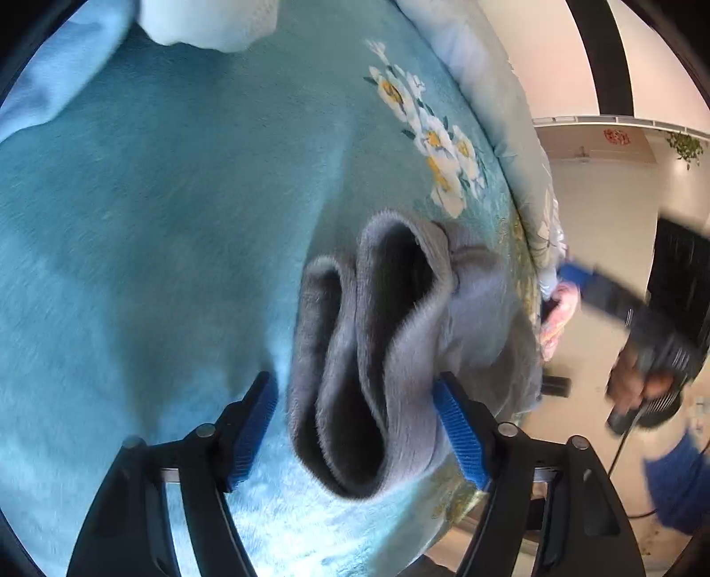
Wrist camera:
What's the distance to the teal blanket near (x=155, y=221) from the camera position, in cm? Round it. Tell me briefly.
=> The teal blanket near (x=155, y=221) lies at roughly 7 cm from the camera.
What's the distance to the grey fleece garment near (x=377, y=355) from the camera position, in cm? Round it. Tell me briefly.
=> The grey fleece garment near (x=377, y=355) lies at roughly 11 cm from the camera.
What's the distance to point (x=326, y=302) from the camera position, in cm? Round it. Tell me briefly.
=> Point (x=326, y=302) lies at roughly 12 cm from the camera.
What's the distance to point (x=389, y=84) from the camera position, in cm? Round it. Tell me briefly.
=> Point (x=389, y=84) lies at roughly 17 cm from the camera.
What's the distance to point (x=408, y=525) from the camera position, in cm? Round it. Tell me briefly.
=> Point (x=408, y=525) lies at roughly 21 cm from the camera.
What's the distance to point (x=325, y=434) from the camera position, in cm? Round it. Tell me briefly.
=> Point (x=325, y=434) lies at roughly 11 cm from the camera.
